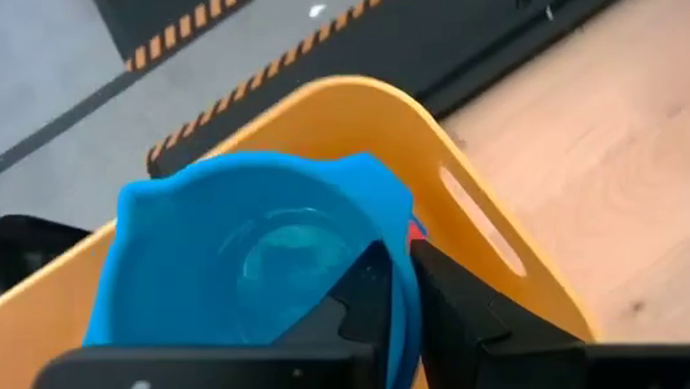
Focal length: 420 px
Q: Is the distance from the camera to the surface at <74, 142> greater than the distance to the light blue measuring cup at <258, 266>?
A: yes
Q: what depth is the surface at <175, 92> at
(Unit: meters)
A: 1.360 meters
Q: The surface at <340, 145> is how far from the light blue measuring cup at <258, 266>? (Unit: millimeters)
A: 59 millimeters
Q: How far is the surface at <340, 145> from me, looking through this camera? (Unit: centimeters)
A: 16.1 centimeters
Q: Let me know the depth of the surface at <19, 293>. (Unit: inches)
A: 5.9 inches
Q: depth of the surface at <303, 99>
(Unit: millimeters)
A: 145 millimeters
